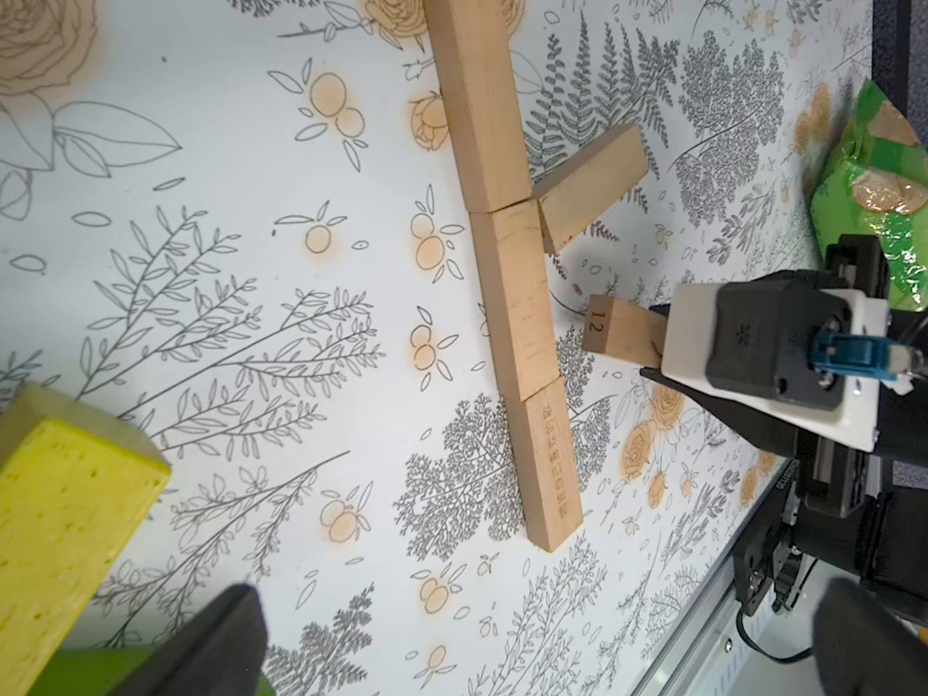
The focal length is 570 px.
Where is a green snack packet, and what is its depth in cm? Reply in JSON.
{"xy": [877, 204], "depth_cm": 42.6}
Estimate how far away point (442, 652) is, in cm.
23.6
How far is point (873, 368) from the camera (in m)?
0.17
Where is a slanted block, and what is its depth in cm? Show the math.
Position in the image: (587, 187)
Edge pixels: (568, 158), (610, 208)
Span in pixels = √((610 − 568)² + (208 − 158)²) = 65 px
Real span ≈ 2.9 cm
Depth = focal length × real span / span in pixels = 570 × 2.9 / 65 = 25.4 cm
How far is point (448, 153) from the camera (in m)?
0.21
